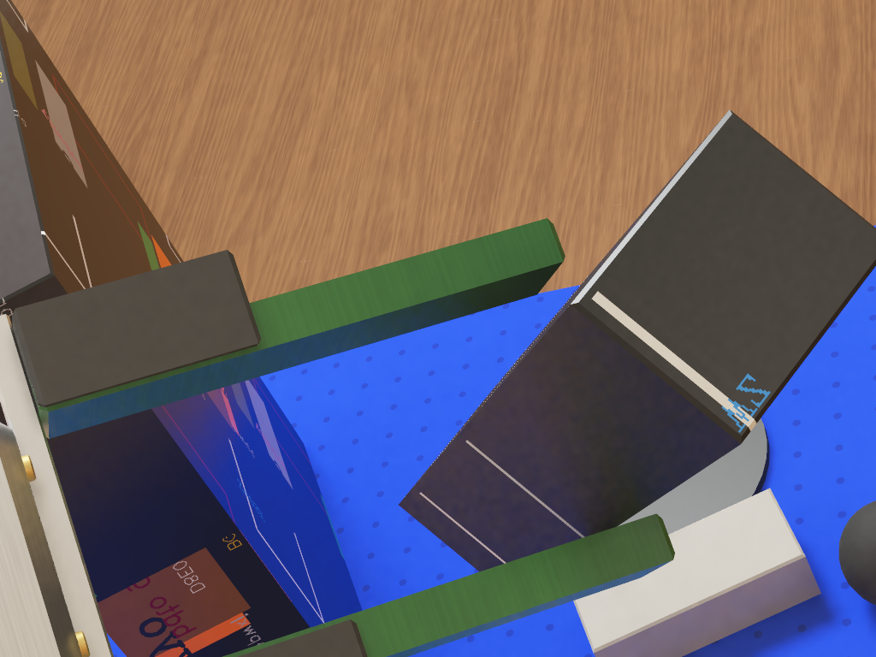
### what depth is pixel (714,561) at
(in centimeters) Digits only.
74.4

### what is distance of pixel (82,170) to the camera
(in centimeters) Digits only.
70.3

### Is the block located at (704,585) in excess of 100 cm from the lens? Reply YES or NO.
NO

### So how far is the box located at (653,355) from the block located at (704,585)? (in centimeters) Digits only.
43.3

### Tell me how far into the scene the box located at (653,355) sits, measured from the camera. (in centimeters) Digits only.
32.0

